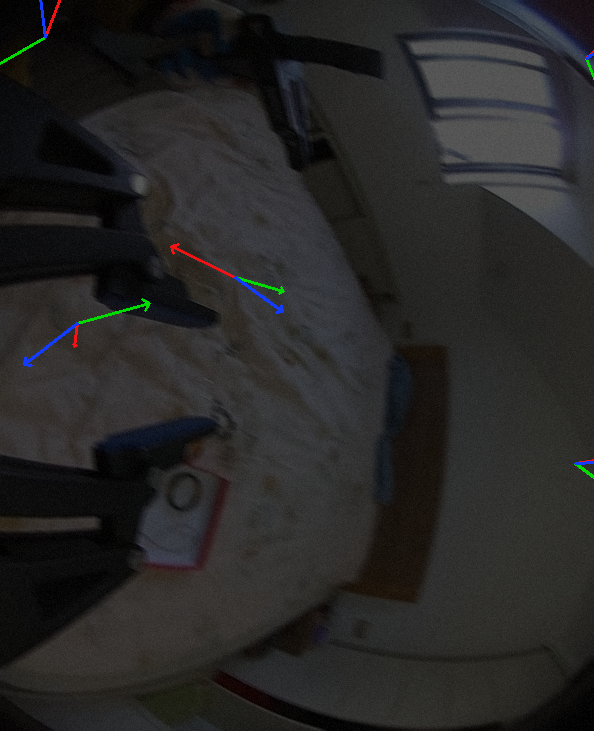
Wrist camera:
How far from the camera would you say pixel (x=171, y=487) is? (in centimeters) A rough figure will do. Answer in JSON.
{"estimate_cm": 45}
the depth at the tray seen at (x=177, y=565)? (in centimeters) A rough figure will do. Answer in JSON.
{"estimate_cm": 41}
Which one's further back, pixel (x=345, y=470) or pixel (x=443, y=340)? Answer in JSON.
{"estimate": "pixel (x=443, y=340)"}
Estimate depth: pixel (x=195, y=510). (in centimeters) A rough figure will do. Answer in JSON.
{"estimate_cm": 49}
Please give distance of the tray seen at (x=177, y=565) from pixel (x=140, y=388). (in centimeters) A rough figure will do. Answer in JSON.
{"estimate_cm": 34}
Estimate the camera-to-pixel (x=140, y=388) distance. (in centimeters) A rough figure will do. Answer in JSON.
{"estimate_cm": 42}
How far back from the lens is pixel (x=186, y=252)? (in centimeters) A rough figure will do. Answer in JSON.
{"estimate_cm": 48}
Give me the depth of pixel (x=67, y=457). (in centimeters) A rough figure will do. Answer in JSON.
{"estimate_cm": 30}
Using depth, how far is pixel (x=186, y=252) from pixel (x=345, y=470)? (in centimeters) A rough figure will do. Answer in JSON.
{"estimate_cm": 110}
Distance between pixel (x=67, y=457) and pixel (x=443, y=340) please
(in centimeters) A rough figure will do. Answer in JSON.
{"estimate_cm": 234}
